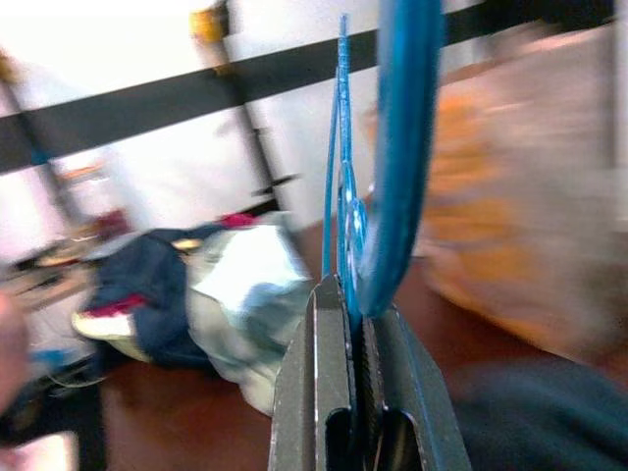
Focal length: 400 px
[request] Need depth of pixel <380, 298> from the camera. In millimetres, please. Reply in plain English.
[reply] The depth of pixel <380, 298> is 62 millimetres.
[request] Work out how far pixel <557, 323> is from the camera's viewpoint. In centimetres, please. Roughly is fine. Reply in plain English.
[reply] The camera is separated from pixel <557, 323> by 32 centimetres.
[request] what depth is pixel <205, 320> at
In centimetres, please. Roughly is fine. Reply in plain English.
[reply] The estimated depth of pixel <205, 320> from the camera is 38 centimetres.
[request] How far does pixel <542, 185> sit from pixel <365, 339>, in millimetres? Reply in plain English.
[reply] The Euclidean distance from pixel <365, 339> to pixel <542, 185> measures 249 millimetres.
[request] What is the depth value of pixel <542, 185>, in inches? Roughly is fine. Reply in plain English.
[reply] In camera coordinates, pixel <542, 185> has a depth of 11 inches.
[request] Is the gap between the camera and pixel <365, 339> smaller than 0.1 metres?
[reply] Yep
